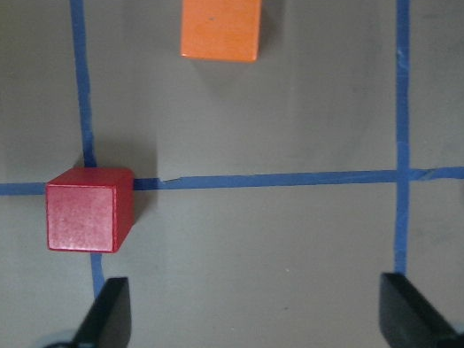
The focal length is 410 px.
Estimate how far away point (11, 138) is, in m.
0.325
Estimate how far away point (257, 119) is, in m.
0.317
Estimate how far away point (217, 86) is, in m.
0.315
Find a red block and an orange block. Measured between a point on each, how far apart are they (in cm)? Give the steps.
Red block: pixel (89, 209), depth ≈ 28.1 cm
Orange block: pixel (222, 19), depth ≈ 25.9 cm
Difference across the image ≈ 15.3 cm
Depth difference = 28.1 − 25.9 = 2.2 cm
Distance = √(difference across the image² + depth difference²) = √(15.3² + 2.2²) = 15.5 cm
